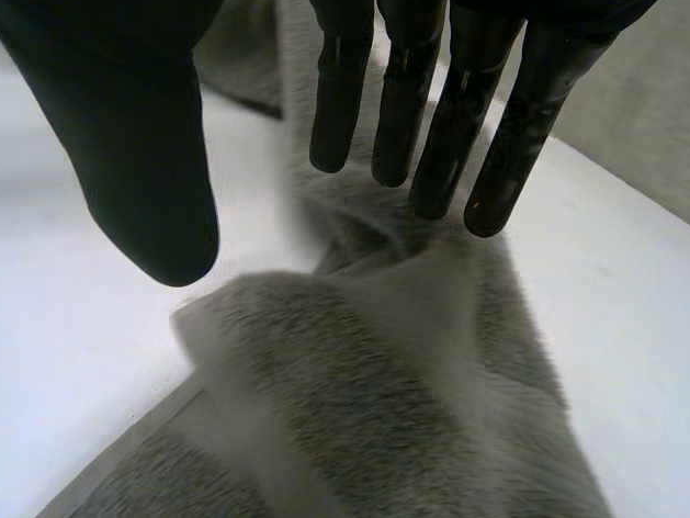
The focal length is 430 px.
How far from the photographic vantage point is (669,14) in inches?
22.86

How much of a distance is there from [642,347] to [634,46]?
46.1cm

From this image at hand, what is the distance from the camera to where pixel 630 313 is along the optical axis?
0.43m

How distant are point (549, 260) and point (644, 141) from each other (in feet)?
1.09

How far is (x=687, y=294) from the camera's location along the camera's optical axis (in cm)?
47.8

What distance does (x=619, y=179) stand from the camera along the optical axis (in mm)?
650

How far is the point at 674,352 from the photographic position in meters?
0.41

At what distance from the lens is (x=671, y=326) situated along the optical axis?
43.4 centimetres

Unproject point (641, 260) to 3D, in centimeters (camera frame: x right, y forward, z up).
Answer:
(34.5, 50.2, -0.2)

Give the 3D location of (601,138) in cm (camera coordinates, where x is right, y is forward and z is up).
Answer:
(39.9, 66.9, 18.7)

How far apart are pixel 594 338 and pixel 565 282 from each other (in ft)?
0.22

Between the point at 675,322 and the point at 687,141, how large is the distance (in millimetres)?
307

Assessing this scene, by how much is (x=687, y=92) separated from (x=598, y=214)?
0.22 metres

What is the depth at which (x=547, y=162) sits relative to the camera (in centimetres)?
62.3

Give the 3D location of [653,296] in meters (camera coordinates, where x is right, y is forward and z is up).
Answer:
(0.330, 0.461, -0.040)

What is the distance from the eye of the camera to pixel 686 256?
53.8cm

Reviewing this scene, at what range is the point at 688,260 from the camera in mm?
529
